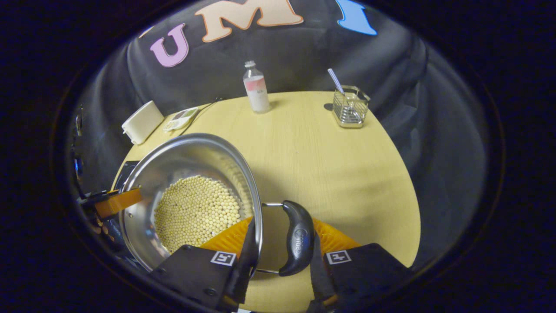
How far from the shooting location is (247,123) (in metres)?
0.397

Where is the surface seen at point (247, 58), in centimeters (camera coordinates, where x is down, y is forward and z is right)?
(-44.2, 38.7, -12.1)

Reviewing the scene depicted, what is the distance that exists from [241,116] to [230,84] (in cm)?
23.1

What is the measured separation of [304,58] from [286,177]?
485 millimetres

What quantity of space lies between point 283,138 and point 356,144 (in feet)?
0.608

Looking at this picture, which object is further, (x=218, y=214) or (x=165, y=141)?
(x=165, y=141)

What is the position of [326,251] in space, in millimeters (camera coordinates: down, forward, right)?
(69, 70, 32)

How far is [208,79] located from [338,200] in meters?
0.682

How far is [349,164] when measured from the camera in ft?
0.899

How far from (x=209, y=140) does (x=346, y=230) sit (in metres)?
0.269

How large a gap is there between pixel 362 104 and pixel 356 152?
13.9 cm

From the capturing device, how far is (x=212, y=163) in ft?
0.637

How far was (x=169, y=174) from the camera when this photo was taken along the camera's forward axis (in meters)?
0.199

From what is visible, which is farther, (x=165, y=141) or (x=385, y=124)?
(x=385, y=124)

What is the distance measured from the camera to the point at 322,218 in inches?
8.38

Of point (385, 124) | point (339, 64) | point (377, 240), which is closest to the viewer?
point (377, 240)

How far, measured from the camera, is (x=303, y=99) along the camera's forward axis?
0.466 m

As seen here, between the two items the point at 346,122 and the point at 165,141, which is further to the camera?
the point at 165,141

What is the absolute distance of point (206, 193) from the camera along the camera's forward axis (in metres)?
0.198

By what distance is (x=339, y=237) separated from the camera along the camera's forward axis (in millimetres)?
88

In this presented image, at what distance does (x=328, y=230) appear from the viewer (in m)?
0.102

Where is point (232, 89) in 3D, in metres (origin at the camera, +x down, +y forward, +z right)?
(-0.354, 0.518, -0.206)

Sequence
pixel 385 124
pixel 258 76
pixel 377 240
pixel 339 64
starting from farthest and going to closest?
1. pixel 385 124
2. pixel 339 64
3. pixel 258 76
4. pixel 377 240
